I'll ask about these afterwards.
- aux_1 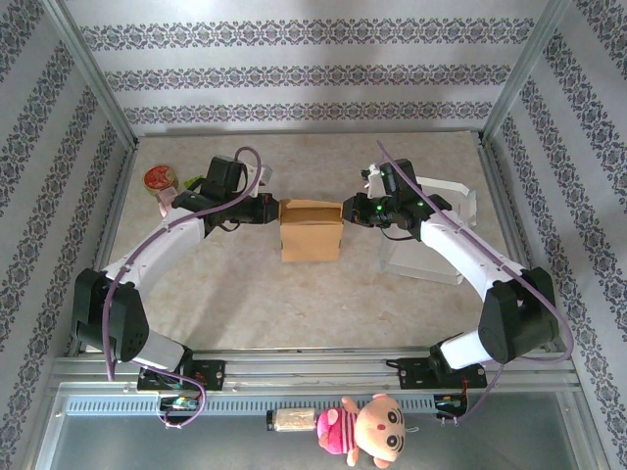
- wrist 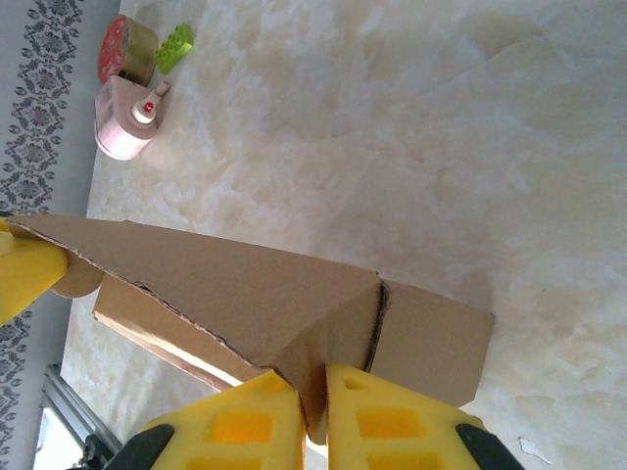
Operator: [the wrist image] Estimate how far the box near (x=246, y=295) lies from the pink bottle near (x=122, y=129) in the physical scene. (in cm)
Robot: Around 44.5 cm.
